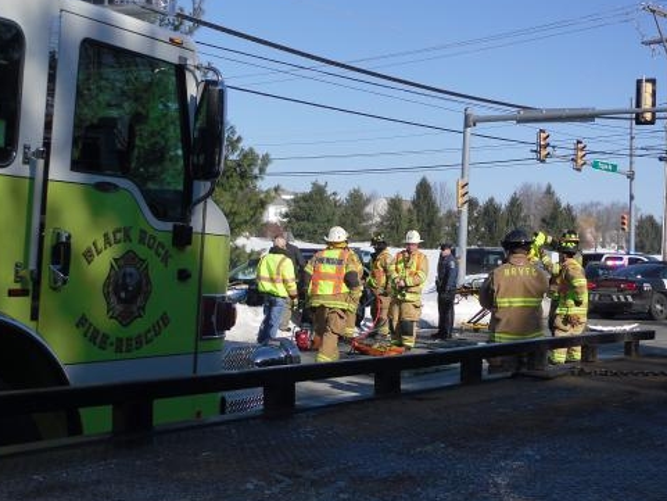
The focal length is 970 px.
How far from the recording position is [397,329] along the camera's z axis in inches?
559

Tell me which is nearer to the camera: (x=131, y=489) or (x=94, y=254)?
(x=131, y=489)

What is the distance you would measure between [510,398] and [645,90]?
2201 cm

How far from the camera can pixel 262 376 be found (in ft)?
16.0

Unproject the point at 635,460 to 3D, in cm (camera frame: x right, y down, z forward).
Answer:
(133, 92, 429)

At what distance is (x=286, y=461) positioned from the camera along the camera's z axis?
4.04m

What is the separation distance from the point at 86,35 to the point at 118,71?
279 millimetres

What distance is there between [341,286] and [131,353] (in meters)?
6.45

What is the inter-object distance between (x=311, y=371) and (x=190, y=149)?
51.7 inches

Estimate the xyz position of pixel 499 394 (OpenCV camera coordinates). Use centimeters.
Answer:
(101, 88, 596)

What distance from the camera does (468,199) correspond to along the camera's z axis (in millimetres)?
25135

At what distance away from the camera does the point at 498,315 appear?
8.38 meters

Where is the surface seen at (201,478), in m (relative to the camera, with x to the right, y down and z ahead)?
(-0.49, 0.85, 3.70)

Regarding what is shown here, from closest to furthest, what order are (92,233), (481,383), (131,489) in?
(131,489)
(92,233)
(481,383)

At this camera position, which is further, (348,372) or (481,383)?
(481,383)

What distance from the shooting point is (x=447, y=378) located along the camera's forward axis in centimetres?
1130

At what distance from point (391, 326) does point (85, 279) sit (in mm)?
10836

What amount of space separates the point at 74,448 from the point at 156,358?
966 millimetres

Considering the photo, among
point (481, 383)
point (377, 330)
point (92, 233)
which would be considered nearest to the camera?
point (92, 233)

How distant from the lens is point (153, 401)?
4487 mm

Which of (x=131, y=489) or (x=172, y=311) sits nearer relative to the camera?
(x=131, y=489)

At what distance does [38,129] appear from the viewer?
4.26m

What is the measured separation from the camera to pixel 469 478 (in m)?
3.91
